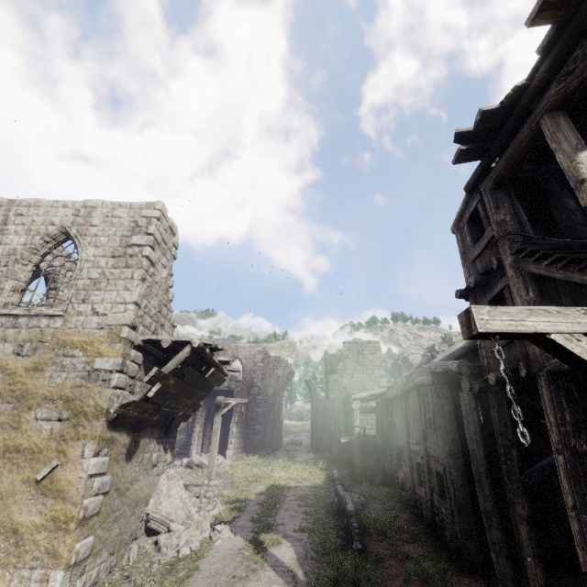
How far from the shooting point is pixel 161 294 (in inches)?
433

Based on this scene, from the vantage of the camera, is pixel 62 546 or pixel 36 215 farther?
pixel 36 215

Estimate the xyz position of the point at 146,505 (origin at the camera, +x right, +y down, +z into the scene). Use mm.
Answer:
(-5047, 7280, 10062)

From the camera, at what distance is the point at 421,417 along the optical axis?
40.4 ft

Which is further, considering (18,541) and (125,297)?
(125,297)

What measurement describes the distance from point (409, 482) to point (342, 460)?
35.7ft

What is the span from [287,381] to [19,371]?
1013 inches

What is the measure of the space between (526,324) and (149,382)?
8.56m

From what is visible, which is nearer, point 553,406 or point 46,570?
point 553,406

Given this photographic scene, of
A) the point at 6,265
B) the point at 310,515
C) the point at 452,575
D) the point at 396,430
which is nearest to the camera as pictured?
the point at 452,575

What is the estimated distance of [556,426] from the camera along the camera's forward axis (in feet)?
18.4

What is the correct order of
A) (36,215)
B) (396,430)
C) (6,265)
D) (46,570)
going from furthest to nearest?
(396,430), (36,215), (6,265), (46,570)

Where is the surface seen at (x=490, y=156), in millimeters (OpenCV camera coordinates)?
(5171, -3604, 7715)

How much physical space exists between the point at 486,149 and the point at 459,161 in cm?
68

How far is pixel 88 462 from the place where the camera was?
717 centimetres

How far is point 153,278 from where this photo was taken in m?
10.3

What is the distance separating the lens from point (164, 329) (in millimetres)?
11305

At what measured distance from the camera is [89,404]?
25.4 ft

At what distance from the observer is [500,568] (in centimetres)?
673

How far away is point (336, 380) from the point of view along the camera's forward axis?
103 feet

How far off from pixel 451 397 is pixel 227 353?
1025 inches

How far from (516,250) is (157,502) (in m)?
13.7

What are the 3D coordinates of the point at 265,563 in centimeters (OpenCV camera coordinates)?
(-79, 765, 831)
